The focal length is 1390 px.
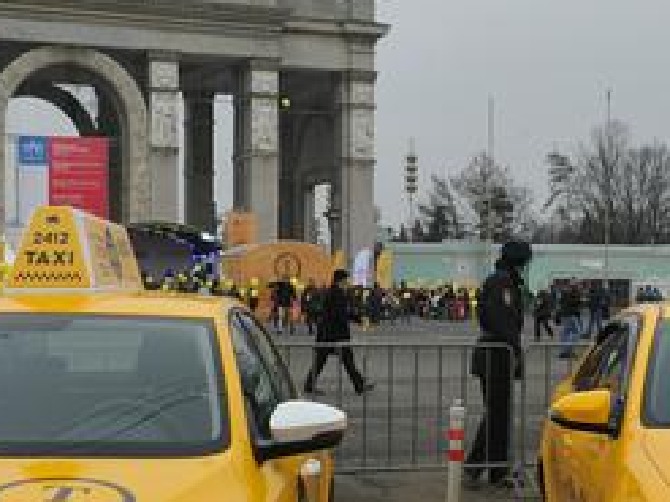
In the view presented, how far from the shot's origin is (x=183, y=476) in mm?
3853

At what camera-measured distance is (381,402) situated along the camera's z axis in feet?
52.7

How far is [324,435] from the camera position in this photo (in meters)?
4.35

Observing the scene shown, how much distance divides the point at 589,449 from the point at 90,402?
2.17m

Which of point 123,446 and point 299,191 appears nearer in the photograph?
point 123,446

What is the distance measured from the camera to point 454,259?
75004 mm

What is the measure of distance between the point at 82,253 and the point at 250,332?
2.61 feet

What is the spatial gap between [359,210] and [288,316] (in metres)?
24.8

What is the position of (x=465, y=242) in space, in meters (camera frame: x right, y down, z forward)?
(7.04, -0.40, 75.52)

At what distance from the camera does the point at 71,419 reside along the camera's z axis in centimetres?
433

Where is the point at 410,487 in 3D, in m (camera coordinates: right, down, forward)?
(0.60, 1.85, 10.81)

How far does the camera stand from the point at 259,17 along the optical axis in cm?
6599

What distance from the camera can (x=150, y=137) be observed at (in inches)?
2533

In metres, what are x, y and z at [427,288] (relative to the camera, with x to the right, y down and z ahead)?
(4.21, 1.76, 63.65)

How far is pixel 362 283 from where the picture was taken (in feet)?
181

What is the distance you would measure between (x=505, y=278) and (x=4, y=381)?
284 inches

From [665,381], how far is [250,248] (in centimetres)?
4587

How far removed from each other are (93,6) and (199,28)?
4.89 meters

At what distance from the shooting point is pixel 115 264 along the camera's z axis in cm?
717
